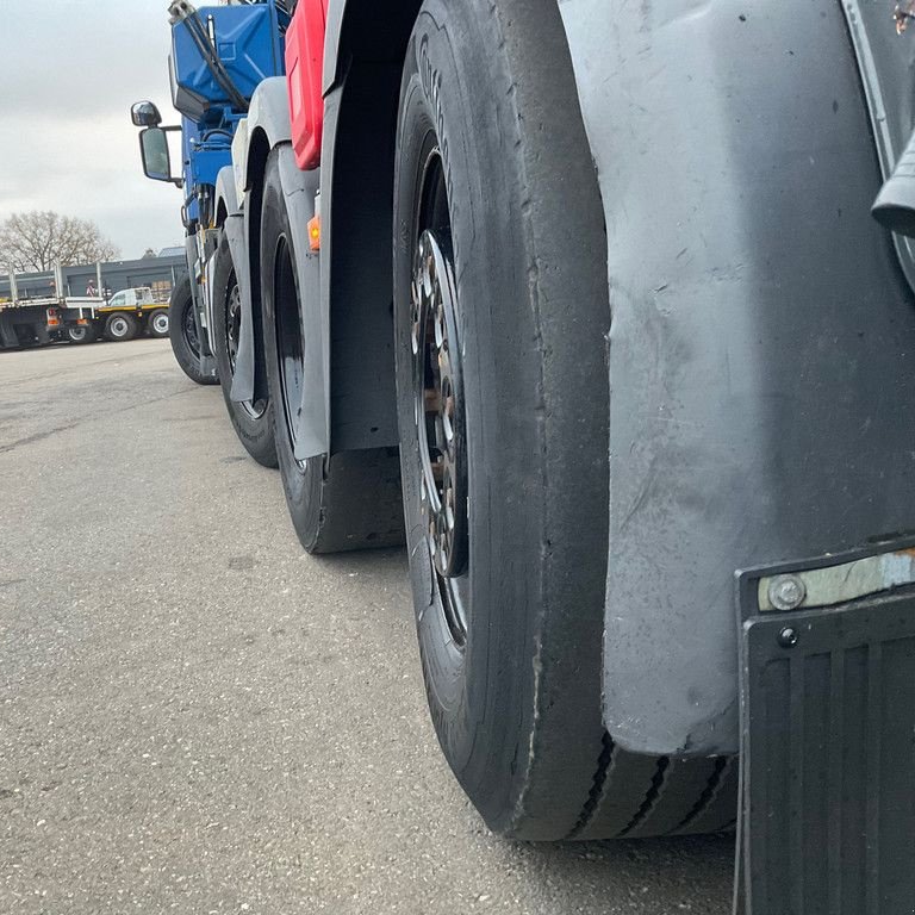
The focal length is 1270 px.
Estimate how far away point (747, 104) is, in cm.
162.5
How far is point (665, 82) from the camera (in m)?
1.65
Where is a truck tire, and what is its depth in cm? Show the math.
Location: (321, 479)
Edges: (273, 150), (354, 549)
Apparent size = √((354 - 273)² + (549 - 150)²) = 407 px
Real size ≈ 103.9 cm
Distance from the camera = focal length · real size / apparent size = 1270 · 103.9 / 407 = 324.2 cm
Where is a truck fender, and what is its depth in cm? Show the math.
Location: (307, 263)
Edges: (263, 81), (318, 454)
Apparent size = √((318 - 263)² + (454 - 81)²) = 377 px
Real size ≈ 87.9 cm
Distance from the camera = focal length · real size / apparent size = 1270 · 87.9 / 377 = 296.1 cm
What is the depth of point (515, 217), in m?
1.80
